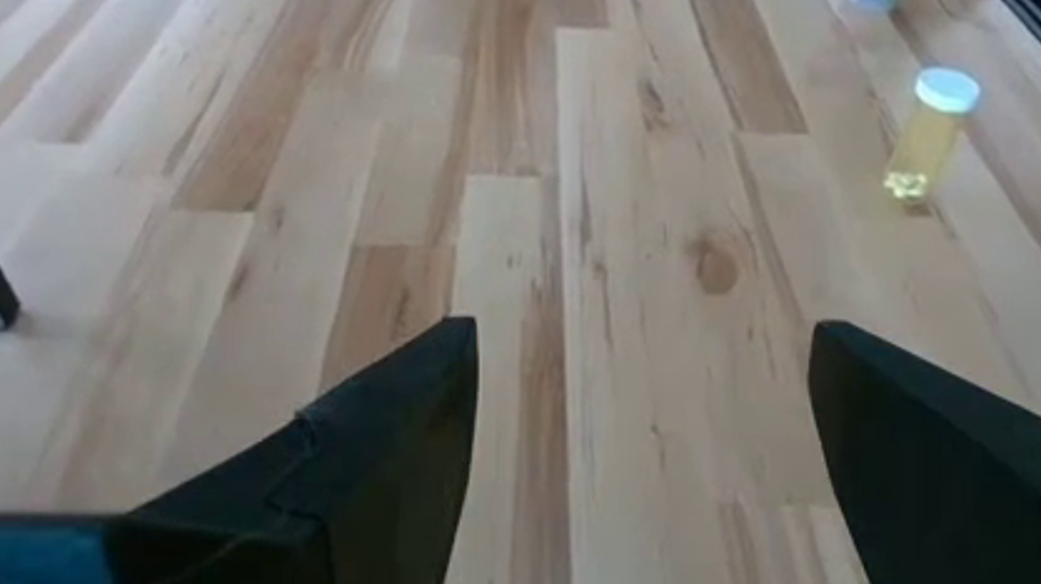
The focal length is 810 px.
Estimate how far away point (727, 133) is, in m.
0.423
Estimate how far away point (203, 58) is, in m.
0.439
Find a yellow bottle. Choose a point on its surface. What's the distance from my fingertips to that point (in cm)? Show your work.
Where the fingertips would meet: at (661, 360), depth ≈ 11.0 cm
Yellow bottle: at (944, 88), depth ≈ 35.6 cm
Ahead = object depth − fingertip depth = 35.6 − 11.0 = 24.6 cm
Right of the fingertips ≈ 14.8 cm
Down from the fingertips ≈ -7.7 cm
Distance = √(ahead² + right² + down²) = √(24.6² + 14.8² + (-7.7)²) = 29.7 cm
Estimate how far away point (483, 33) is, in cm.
48.0
